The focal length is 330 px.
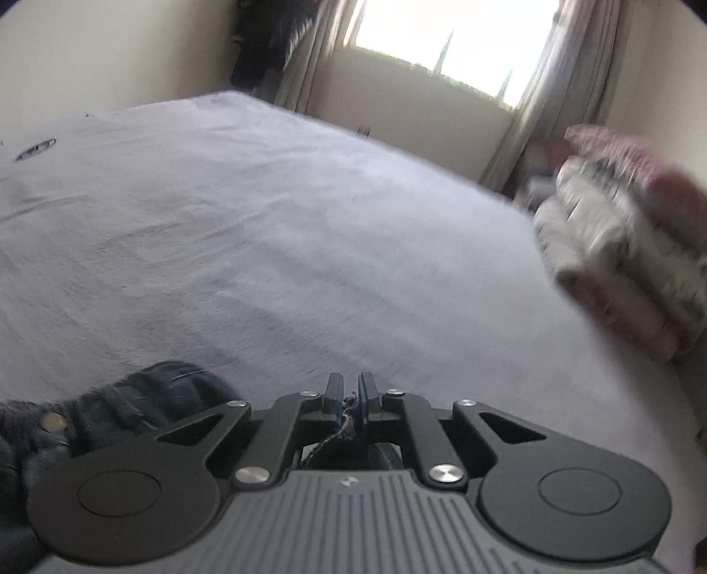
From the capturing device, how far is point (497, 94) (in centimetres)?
172.5

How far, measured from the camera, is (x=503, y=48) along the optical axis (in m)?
1.54

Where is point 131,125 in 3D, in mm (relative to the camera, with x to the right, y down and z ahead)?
(-595, -478, 656)

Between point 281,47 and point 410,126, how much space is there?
99.4cm

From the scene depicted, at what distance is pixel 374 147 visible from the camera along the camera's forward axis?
3.680 ft

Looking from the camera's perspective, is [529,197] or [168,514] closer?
[168,514]

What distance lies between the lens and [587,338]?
51.4 centimetres

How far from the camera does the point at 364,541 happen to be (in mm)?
41

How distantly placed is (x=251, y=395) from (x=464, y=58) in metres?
2.38

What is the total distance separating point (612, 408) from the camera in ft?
1.23

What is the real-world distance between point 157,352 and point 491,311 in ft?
1.46

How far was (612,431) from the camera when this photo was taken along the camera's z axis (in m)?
0.33

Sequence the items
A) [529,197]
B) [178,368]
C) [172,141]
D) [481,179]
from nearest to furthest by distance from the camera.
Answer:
[178,368] → [172,141] → [529,197] → [481,179]

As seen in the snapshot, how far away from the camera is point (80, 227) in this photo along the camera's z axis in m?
0.32

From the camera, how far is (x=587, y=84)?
131.7 cm

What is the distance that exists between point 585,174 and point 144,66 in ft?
6.57

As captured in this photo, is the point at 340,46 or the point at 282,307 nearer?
the point at 282,307

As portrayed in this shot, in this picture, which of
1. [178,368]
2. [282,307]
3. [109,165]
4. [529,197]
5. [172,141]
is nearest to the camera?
[178,368]

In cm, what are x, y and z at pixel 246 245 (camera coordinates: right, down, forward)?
(-13.3, -7.1, 40.6)

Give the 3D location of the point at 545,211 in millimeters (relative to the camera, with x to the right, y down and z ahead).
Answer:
(652, -296, 922)

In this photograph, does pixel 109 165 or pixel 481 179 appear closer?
pixel 109 165

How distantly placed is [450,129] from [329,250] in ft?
6.27

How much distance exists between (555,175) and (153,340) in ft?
6.40
